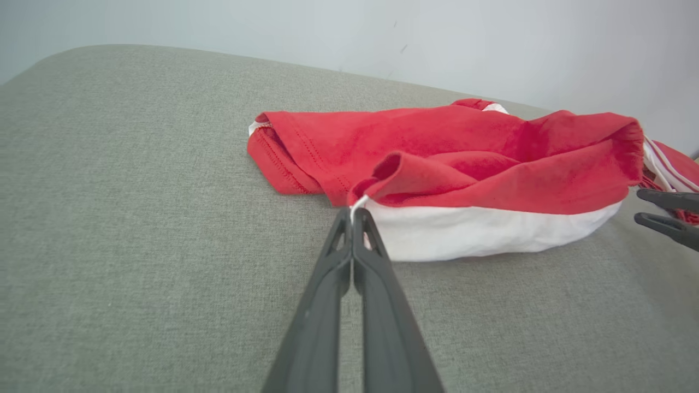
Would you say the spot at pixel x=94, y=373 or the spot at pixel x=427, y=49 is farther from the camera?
The spot at pixel x=427, y=49

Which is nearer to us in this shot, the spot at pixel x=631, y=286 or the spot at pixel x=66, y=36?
The spot at pixel x=631, y=286

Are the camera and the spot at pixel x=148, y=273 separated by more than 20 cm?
Nope

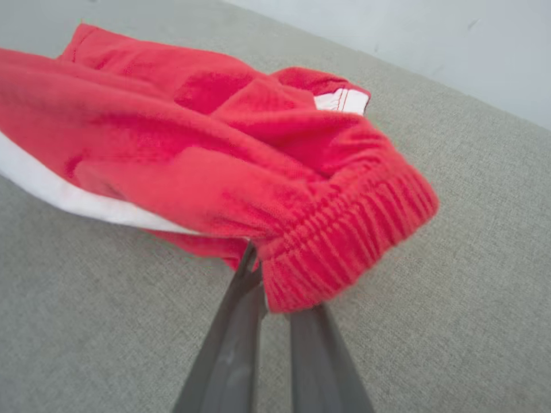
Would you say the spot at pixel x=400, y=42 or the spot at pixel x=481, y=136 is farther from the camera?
The spot at pixel x=400, y=42

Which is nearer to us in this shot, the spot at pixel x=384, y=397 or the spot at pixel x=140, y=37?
The spot at pixel x=384, y=397

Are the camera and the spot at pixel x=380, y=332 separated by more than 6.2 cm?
Yep

